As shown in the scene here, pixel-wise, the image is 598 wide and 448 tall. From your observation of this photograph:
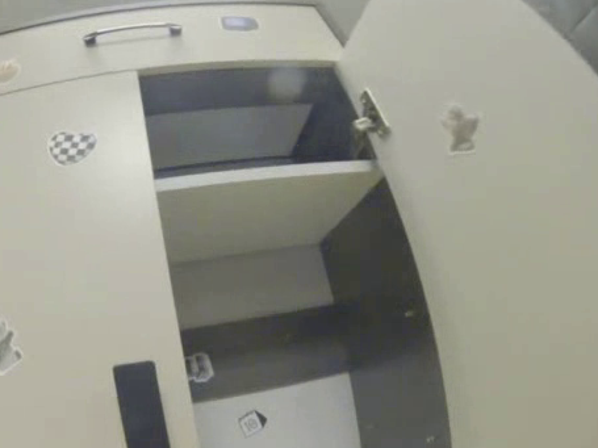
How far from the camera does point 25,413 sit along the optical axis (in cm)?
24.8

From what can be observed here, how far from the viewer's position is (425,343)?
0.422 m

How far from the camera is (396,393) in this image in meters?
0.483

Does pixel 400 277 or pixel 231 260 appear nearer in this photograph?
pixel 400 277

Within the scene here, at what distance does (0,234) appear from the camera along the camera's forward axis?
304mm

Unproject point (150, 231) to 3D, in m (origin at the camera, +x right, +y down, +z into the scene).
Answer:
(-0.126, 0.006, 0.342)

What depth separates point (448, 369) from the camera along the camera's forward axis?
377mm

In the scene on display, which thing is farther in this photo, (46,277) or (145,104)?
(145,104)

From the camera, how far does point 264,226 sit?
1.856ft

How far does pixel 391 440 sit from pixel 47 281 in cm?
47.8

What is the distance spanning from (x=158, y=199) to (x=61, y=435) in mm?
266

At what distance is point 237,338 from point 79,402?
37.4 cm

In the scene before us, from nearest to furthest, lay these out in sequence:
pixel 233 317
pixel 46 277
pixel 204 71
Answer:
pixel 46 277 → pixel 204 71 → pixel 233 317

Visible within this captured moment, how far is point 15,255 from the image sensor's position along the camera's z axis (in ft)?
0.984

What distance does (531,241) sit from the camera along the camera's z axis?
10.81 inches

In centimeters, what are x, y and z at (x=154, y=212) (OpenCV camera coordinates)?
(-12.5, -1.4, 35.1)

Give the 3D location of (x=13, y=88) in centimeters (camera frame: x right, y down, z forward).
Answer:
(-30.4, -19.2, 37.6)

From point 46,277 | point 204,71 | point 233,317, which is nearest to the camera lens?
point 46,277

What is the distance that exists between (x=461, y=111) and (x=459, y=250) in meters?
0.134

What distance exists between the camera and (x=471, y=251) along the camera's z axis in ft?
1.123

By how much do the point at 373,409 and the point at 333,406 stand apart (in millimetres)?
92

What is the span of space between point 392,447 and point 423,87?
48.7 centimetres
